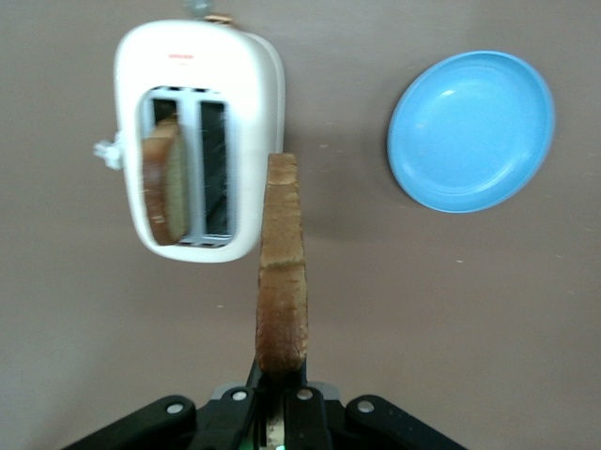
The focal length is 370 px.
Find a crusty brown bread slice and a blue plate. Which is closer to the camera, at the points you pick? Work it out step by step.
Crusty brown bread slice: at (280, 339), depth ≈ 12.6 cm
Blue plate: at (470, 133), depth ≈ 46.3 cm
Comparison: 12.6 < 46.3
Closer: crusty brown bread slice
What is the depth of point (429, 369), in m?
0.634
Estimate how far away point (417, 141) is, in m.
0.467
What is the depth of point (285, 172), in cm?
18.5
